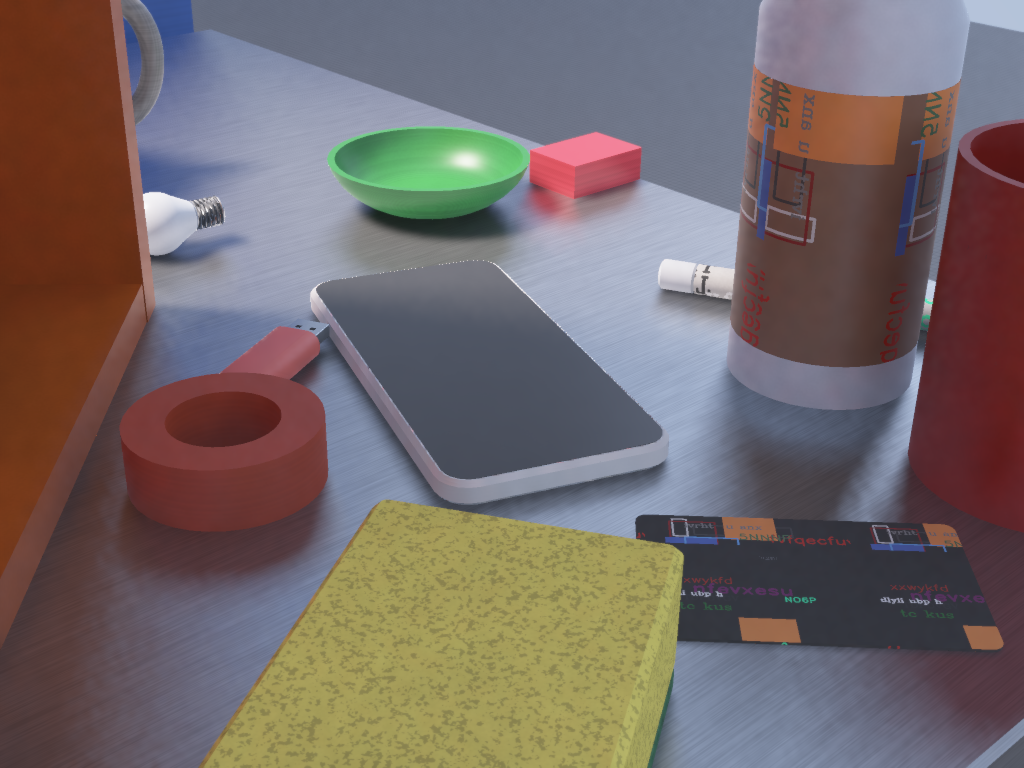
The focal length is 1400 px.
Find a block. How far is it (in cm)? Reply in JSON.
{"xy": [585, 165], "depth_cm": 60.2}
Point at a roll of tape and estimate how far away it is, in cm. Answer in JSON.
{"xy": [228, 473], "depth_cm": 36.6}
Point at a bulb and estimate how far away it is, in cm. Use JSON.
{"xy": [178, 219], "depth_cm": 53.3}
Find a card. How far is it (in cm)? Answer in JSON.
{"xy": [825, 583], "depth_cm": 35.5}
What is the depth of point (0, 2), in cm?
43.7
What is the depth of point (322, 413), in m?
0.393
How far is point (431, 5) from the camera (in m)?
5.143
